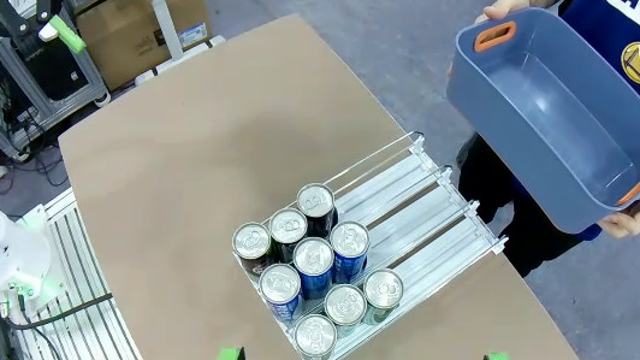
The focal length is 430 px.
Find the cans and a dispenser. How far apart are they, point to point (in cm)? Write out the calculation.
Cans: pixel (315, 265), depth ≈ 54.0 cm
Dispenser: pixel (436, 199), depth ≈ 73.7 cm
Gap in the image plane ≈ 21.4 cm
Depth gap = 73.7 - 54.0 = 19.7 cm
Straight-line distance = sqrt(gap in the image plane^2 + depth gap^2) = sqrt(21.4^2 + 19.7^2) = 29.1 cm
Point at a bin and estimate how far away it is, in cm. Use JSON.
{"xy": [562, 121], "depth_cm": 55.0}
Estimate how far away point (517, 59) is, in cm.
57.6
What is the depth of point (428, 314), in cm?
67.1
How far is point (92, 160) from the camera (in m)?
0.725
